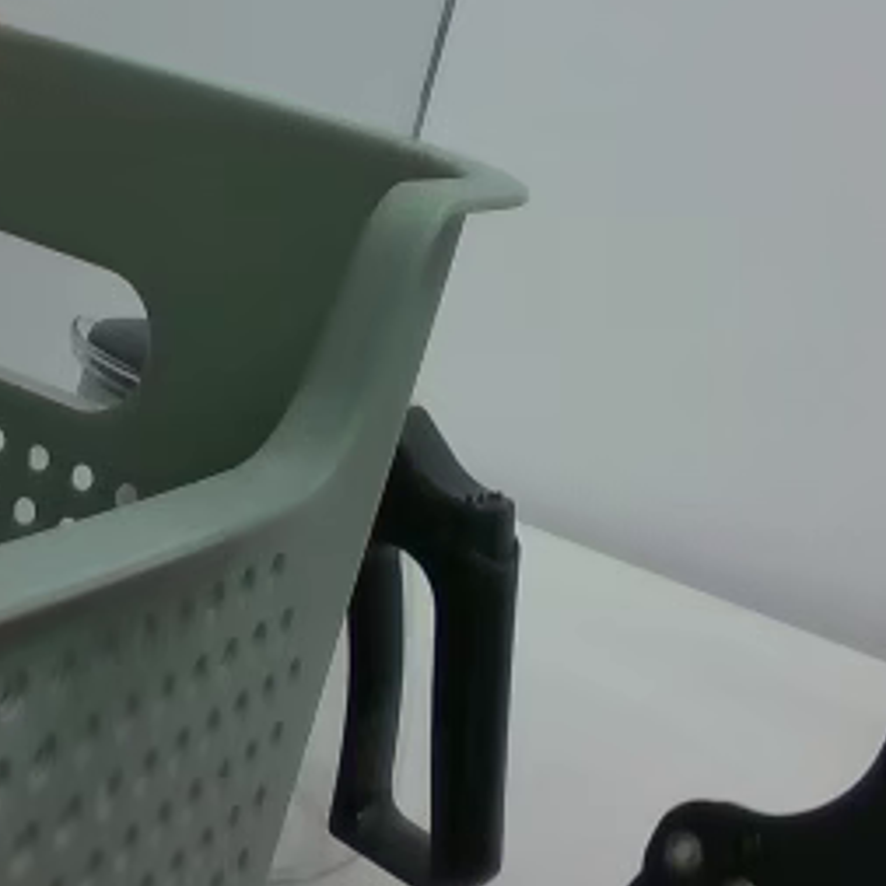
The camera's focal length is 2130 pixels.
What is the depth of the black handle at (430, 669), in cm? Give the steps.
True size ≈ 10.0 cm
Opposite edges: (411, 885), (451, 453)
Size in the image = √((451 - 411)² + (885 - 453)²) = 434 px
Distance = focal length · true size / size in the image = 2130 · 10.0 / 434 = 49.1 cm
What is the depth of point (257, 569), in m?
0.275
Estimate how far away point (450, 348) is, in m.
0.951
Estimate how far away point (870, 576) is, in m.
0.878
